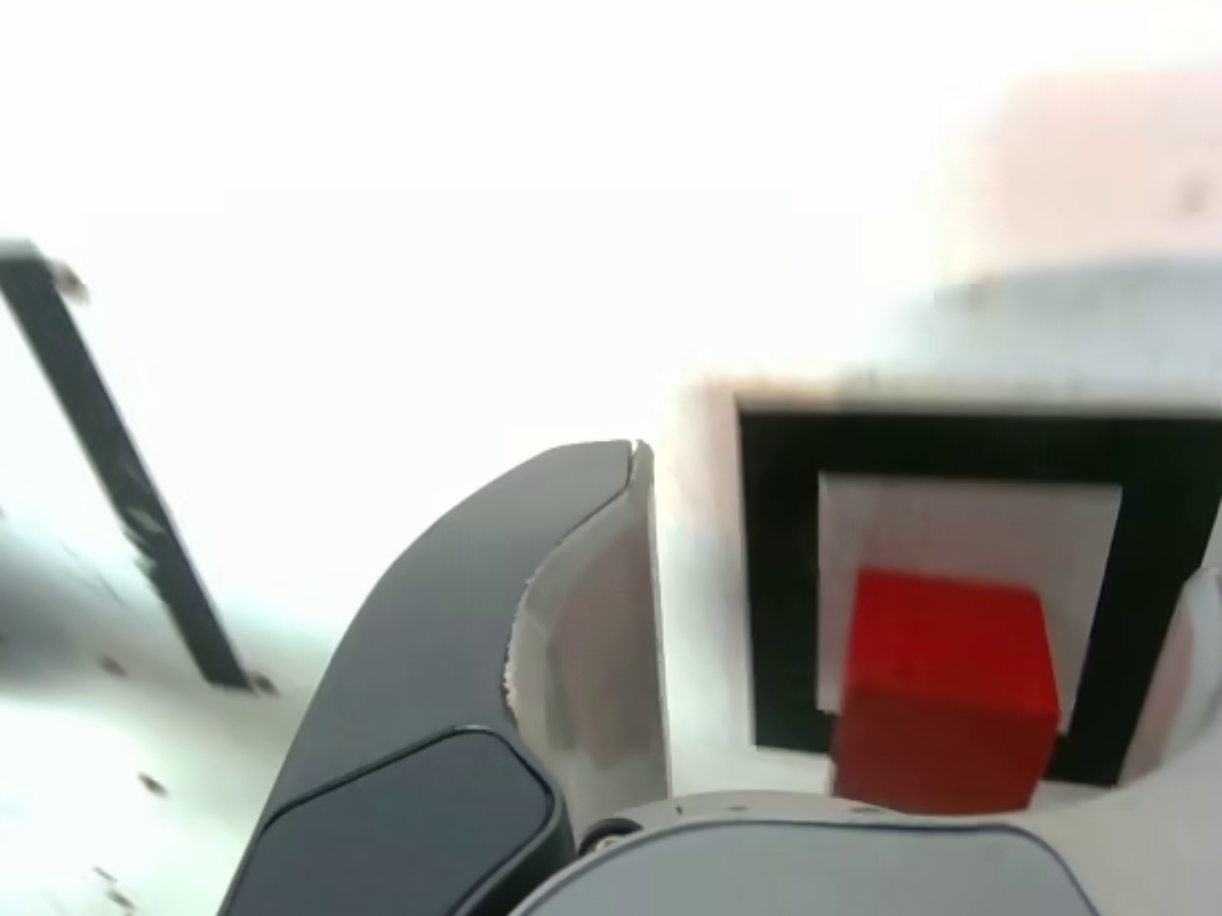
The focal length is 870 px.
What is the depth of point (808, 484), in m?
0.195
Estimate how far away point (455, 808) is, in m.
0.069
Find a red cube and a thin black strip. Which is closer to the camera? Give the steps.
Red cube: pixel (948, 726), depth ≈ 17.2 cm
Thin black strip: pixel (21, 271), depth ≈ 21.8 cm
Depths: 17.2 < 21.8
Closer to the camera: red cube
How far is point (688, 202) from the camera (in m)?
0.167
